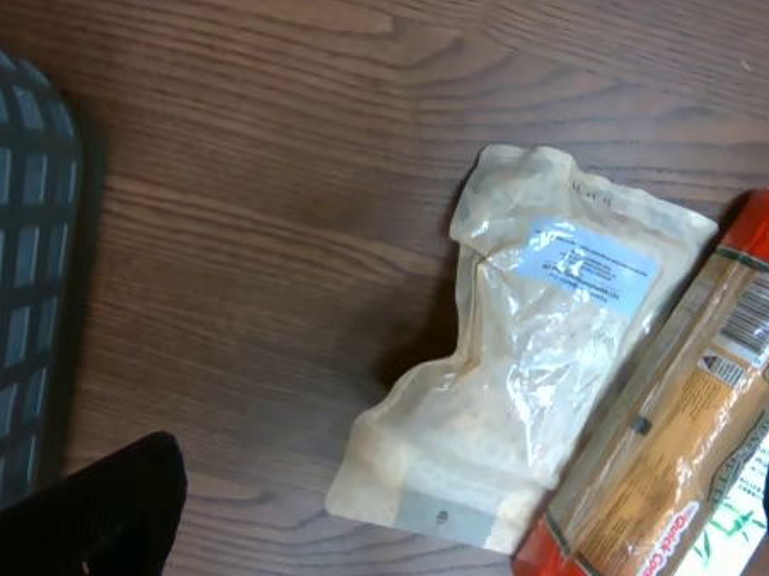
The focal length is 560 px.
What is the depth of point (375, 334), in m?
0.323
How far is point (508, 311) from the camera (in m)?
0.285
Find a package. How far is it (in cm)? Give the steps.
Pixel: (578, 249)
Edge pixels: (437, 536), (604, 179)
Size in the image = √((604 − 437)² + (536 − 179)²) = 394 px
Actual size ≈ 21.9 cm
Distance = focal length × actual size ÷ size in the image = 560 × 21.9 ÷ 394 = 31.1 cm
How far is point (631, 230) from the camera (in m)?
0.294
